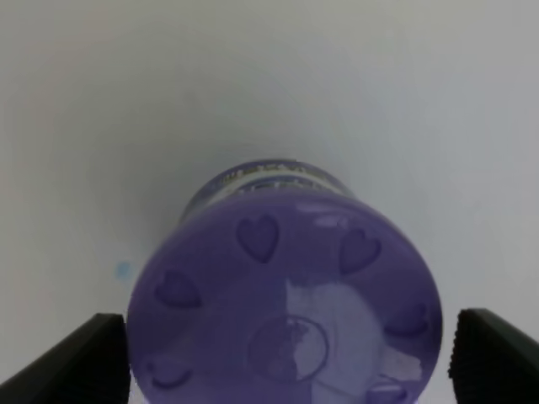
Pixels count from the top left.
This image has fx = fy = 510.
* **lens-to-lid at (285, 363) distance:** 4.4 inches
